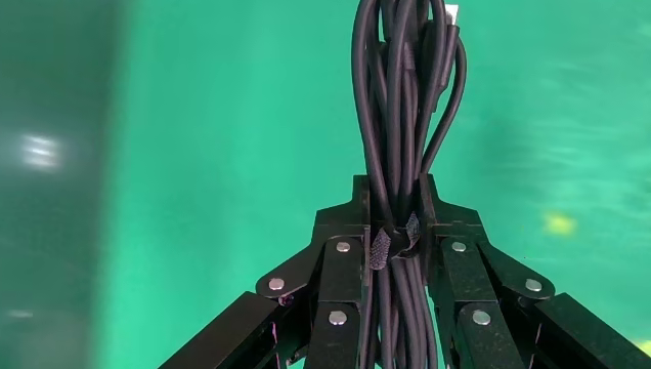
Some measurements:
Depth estimate for point (567, 37), please. Use centimetres. Roughly is fine.
25 cm

is the camera less than 10 cm away from point (608, 264)
No

closer to camera: point (153, 105) or point (568, 86)?
Point (568, 86)

Depth-wise, point (113, 99) or point (502, 98): which comes first?
Point (502, 98)

How far away does point (562, 353) sit from the point where this was shot (centimetres)? Roughly is fine.
9 cm

Please compute the straight-line distance between point (113, 99) and point (567, 37). Use centimetres. Roughly is fine.
33 cm

Based on this photo, what's the distance between point (502, 98) and point (568, 86) (centimetres)? Roughly is fine.
4 cm

Estimate the distance that separates point (562, 353) and point (608, 264). Use centimetres. Roughly is fine.
21 cm

